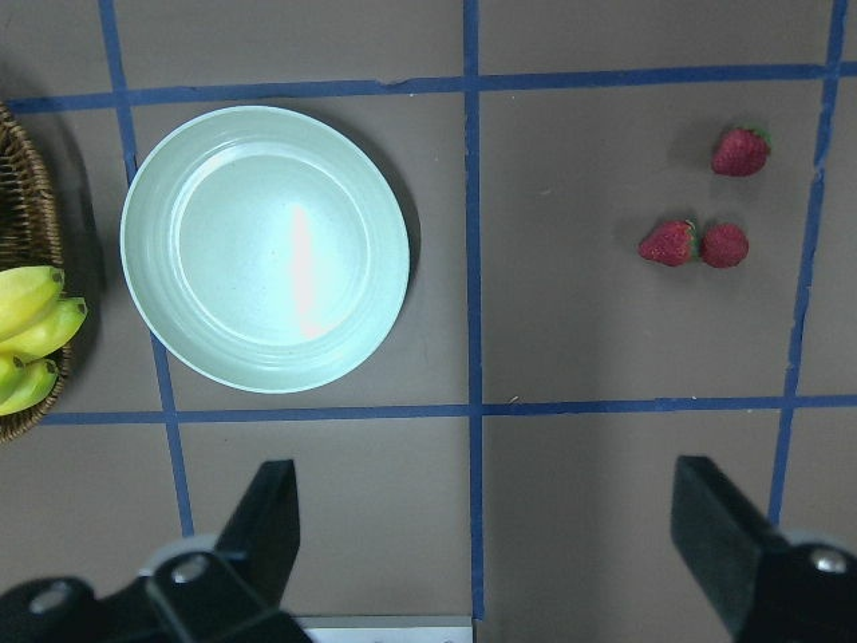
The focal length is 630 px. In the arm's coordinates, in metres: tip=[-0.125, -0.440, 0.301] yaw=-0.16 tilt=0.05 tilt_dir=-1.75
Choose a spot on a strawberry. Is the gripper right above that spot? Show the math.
Strawberry: at (742, 153)
Where the gripper would land: (464, 265)
Gap right in the picture ~ 0.179 m
Gap up in the picture ~ 0.076 m
Picture right, in the arm's axes = (cos(yaw), sin(yaw)) = (cos(-0.16), sin(-0.16)) = (0.987, -0.159)
Picture up, in the arm's axes = (-sin(yaw), cos(yaw)) = (0.159, 0.987)
Move = gap right * picture right + gap up * picture up = 0.179 * (0.987, -0.159) + 0.076 * (0.159, 0.987) = (0.189, 0.047) m
Goal = tip + move = (-0.125, -0.440) + (0.189, 0.047) = (0.064, -0.393) m
Distance to move = sqrt(0.189**2 + 0.047**2) = 0.195 m
Lined up (within 0.02 m)? 0.195 >= 0.02, so no
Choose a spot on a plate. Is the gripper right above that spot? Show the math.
Plate: at (263, 237)
Where the gripper would land: (464, 265)
Gap right in the picture ~ -0.144 m
Gap up in the picture ~ 0.023 m
Picture right, in the arm's axes = (cos(yaw), sin(yaw)) = (cos(-0.16), sin(-0.16)) = (0.987, -0.159)
Picture up, in the arm's axes = (-sin(yaw), cos(yaw)) = (0.159, 0.987)
Move = gap right * picture right + gap up * picture up = -0.144 * (0.987, -0.159) + 0.023 * (0.159, 0.987) = (-0.138, 0.046) m
Goal = tip + move = (-0.125, -0.440) + (-0.138, 0.046) = (-0.263, -0.394) m
Distance to move = sqrt((-0.138)**2 + 0.046**2) = 0.145 m
Lined up (within 0.02 m)? 0.145 >= 0.02, so no
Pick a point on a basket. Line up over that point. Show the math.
Basket: at (31, 241)
Where the gripper would land: (464, 265)
Gap right in the picture ~ -0.308 m
Gap up in the picture ~ 0.025 m
Picture right, in the arm's axes = (cos(yaw), sin(yaw)) = (cos(-0.16), sin(-0.16)) = (0.987, -0.159)
Picture up, in the arm's axes = (-sin(yaw), cos(yaw)) = (0.159, 0.987)
Move = gap right * picture right + gap up * picture up = -0.308 * (0.987, -0.159) + 0.025 * (0.159, 0.987) = (-0.300, 0.074) m
Goal = tip + move = (-0.125, -0.440) + (-0.300, 0.074) = (-0.425, -0.366) m
Distance to move = sqrt((-0.300)**2 + 0.074**2) = 0.309 m
Already lined up (within 0.02 m)? 0.309 >= 0.02, so no
